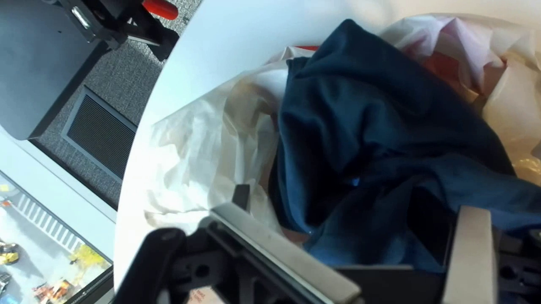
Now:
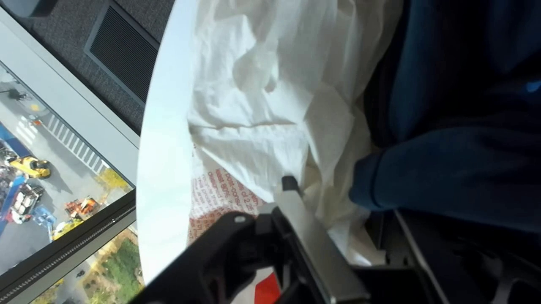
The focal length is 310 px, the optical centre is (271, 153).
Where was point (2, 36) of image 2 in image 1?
out of view
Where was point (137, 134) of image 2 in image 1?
[114, 209]
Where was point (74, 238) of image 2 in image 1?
out of view
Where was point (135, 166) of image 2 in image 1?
[112, 240]
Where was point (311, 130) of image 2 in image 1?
hidden
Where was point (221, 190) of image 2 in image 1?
hidden
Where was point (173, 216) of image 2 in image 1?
hidden
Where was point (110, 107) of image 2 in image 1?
[86, 185]
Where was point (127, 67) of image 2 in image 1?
[103, 147]
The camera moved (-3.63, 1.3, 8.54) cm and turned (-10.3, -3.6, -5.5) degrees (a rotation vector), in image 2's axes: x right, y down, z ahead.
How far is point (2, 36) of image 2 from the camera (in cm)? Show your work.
Same point in image 1: out of view, so can't triangulate
Depth ≈ 125.2 cm
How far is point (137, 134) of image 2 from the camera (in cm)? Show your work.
Same point in image 1: (114, 209)
Lens distortion: small
Without the rotation = (114, 209) rotated by (10.3, 3.6, 5.5) degrees = (138, 138)
Parallax in y = 138 − 134 = 4 px, too small to triangulate
Depth ≈ 125.8 cm
